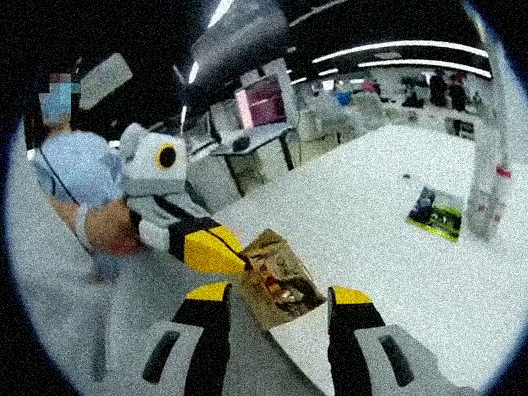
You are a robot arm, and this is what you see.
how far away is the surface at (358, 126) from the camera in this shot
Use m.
2.03 meters
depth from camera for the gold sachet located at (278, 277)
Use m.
0.11 meters
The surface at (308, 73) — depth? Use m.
4.11 meters
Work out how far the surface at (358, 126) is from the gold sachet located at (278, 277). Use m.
2.52 meters
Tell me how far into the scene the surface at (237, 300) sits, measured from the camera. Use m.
0.24 meters
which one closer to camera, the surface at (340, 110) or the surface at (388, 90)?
The surface at (340, 110)
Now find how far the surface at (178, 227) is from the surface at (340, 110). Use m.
2.89 meters
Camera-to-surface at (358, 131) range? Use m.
2.06 meters
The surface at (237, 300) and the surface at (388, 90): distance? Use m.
6.06 meters
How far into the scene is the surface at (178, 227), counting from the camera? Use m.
0.12 meters
